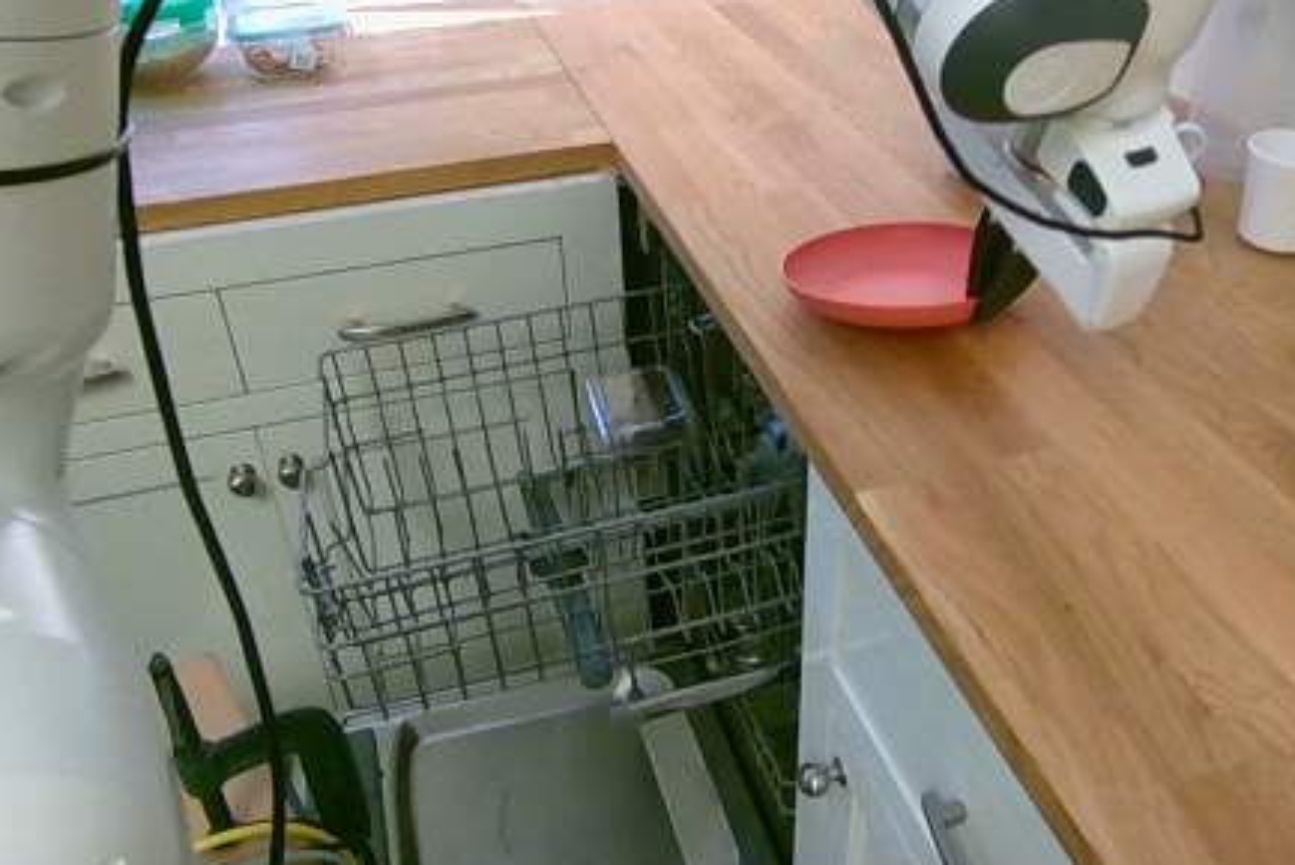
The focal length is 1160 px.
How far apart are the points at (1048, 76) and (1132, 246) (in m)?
0.14
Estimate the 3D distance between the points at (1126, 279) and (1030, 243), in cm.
8.0
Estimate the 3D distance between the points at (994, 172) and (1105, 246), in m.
0.12
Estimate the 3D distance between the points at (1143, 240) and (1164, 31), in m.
0.12
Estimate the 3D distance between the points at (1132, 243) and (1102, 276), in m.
0.03
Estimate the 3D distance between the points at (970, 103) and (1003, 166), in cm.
17.1
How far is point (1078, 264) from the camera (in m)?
0.69
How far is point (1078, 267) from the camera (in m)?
0.69
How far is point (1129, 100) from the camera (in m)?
0.63
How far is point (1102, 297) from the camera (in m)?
0.67
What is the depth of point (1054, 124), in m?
0.65
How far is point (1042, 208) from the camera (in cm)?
71.0
